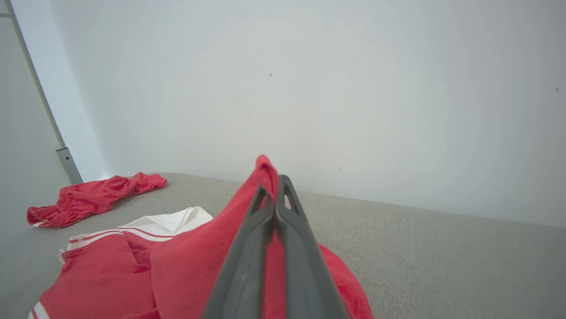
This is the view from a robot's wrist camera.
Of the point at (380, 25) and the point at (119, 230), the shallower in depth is the point at (119, 230).
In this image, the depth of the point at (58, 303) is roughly 8.8 in.
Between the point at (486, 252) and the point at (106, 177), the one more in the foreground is the point at (486, 252).
